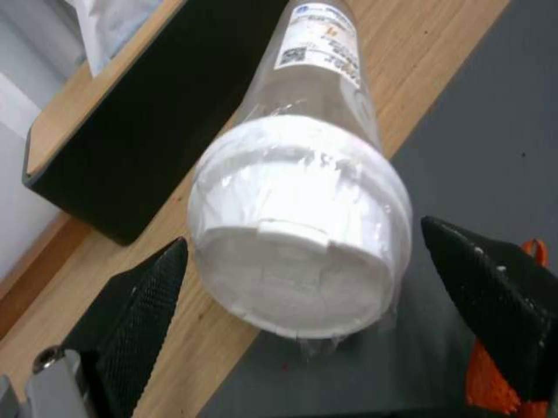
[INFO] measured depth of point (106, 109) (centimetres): 21.1
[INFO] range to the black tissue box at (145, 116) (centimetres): 22.9
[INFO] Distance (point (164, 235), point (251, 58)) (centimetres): 14.3
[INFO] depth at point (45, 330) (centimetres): 26.6
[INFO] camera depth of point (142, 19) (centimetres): 23.5
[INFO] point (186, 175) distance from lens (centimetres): 27.1
